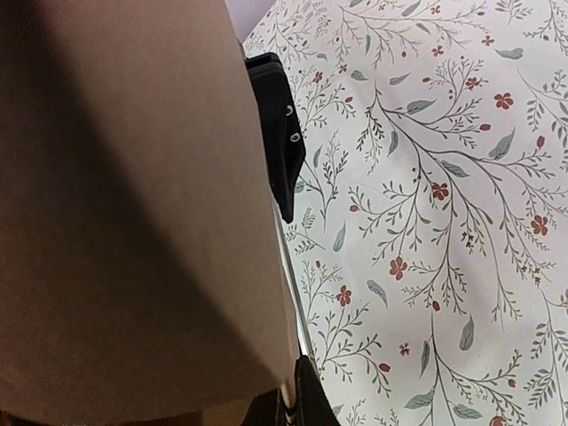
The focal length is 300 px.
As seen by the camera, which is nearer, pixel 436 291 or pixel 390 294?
pixel 436 291

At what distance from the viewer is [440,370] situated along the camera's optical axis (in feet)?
0.618

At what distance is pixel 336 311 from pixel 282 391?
224 mm

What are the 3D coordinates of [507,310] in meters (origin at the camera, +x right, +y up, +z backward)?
(0.154, -0.069, -0.164)

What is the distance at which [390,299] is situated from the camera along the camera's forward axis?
0.791 ft

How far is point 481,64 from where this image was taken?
0.209 metres

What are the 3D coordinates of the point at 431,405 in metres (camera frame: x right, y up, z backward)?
(0.114, -0.151, -0.184)

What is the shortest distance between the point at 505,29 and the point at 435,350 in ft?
0.934

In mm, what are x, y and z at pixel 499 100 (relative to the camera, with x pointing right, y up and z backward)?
(175, 91, -194)

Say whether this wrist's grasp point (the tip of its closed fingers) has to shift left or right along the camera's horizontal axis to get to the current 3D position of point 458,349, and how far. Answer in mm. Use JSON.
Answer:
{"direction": "right", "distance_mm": 127}

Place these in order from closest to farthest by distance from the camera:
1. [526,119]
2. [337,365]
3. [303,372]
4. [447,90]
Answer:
[303,372] < [526,119] < [447,90] < [337,365]

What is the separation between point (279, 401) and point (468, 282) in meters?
0.186

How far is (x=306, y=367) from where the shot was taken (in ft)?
0.266

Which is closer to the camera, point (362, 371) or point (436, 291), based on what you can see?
point (436, 291)

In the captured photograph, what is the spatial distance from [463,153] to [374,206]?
0.096m

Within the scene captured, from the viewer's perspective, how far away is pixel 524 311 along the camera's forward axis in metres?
0.153

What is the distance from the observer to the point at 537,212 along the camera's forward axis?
0.161 m

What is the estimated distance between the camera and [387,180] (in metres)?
0.270

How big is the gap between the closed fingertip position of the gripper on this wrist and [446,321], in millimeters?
163

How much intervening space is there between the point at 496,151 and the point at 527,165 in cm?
2.9

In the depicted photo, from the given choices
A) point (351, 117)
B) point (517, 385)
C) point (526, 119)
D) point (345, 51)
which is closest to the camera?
point (517, 385)

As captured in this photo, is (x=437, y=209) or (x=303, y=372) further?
(x=437, y=209)

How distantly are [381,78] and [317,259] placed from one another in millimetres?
210

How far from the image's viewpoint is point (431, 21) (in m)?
0.256

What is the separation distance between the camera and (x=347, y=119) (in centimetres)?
32.7

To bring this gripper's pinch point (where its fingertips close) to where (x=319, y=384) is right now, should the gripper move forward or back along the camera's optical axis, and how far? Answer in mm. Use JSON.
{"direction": "back", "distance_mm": 20}

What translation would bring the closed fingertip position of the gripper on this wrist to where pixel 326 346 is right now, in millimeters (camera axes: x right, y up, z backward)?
(39, -82, -187)
